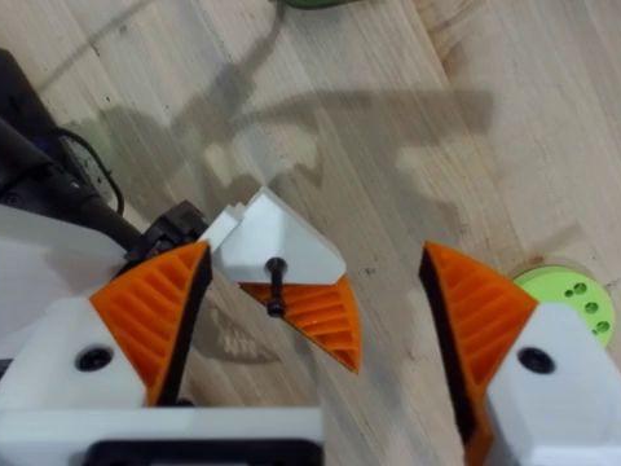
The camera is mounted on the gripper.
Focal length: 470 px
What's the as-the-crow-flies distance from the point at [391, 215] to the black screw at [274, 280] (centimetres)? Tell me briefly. Just about 18.9 centimeters.
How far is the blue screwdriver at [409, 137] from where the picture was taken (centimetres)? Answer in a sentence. I can't spot any blue screwdriver.
